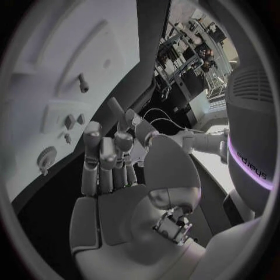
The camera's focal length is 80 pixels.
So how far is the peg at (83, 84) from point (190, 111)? 4.030 m
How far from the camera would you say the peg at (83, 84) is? 0.088 m
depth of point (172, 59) 0.867 m
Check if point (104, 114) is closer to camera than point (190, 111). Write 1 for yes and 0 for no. 1
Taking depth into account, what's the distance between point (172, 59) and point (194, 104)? 2.848 m
